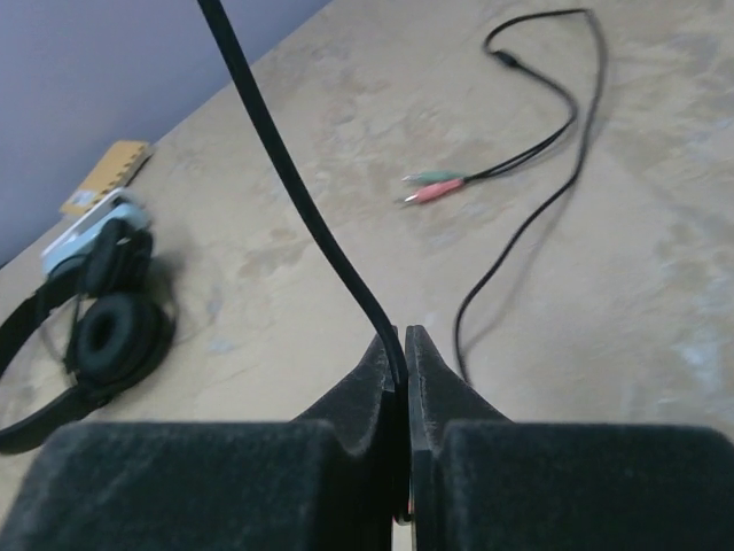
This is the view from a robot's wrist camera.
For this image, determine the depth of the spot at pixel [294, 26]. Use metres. 0.630 m
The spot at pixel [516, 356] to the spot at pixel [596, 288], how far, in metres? 0.055 m
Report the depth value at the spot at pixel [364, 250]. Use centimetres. 34.5 cm
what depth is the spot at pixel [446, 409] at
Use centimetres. 8.3 cm
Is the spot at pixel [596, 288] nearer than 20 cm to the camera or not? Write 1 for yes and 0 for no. 0
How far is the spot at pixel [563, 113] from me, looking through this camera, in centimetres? 32.6 cm
